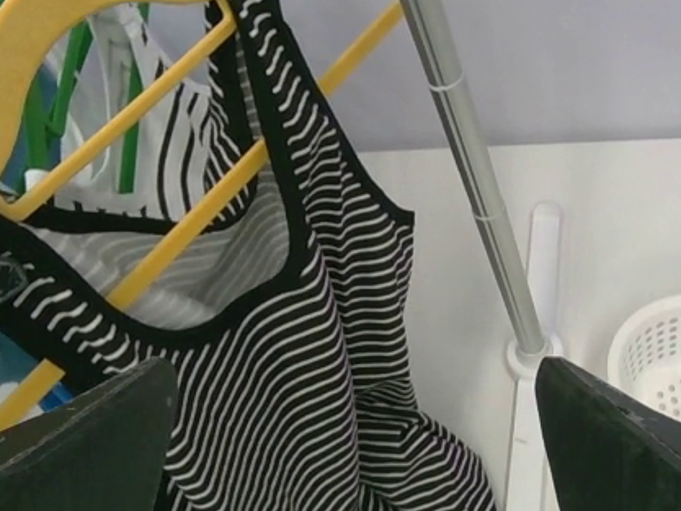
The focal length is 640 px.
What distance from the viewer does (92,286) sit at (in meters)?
0.293

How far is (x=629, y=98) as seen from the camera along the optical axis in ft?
2.361

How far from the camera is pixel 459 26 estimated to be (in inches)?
27.57

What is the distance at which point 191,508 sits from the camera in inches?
13.83

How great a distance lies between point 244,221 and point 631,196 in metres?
0.525

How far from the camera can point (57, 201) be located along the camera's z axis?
293mm

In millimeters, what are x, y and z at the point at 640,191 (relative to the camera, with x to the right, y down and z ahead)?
(342, -72, 713)

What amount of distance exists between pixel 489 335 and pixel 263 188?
0.392m

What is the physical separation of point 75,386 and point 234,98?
0.163 m

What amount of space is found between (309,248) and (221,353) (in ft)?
0.236

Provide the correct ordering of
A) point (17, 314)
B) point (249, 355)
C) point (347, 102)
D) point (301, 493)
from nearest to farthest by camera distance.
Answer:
point (17, 314) < point (249, 355) < point (301, 493) < point (347, 102)

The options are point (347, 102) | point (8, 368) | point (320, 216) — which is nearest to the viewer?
point (320, 216)

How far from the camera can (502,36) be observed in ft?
2.284

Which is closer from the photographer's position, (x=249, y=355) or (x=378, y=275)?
(x=249, y=355)

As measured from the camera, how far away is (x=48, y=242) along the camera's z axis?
0.280 meters

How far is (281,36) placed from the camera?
0.329 m

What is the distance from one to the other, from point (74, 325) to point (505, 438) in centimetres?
44.2

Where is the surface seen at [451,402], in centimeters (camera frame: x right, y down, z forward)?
(11.3, 14.9, 64.0)

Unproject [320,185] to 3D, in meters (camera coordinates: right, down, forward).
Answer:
(-0.011, -0.039, 0.363)

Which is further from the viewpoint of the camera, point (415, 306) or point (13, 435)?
point (415, 306)

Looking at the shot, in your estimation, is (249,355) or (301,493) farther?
(301,493)

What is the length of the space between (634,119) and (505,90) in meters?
0.156

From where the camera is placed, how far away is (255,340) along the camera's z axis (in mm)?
348
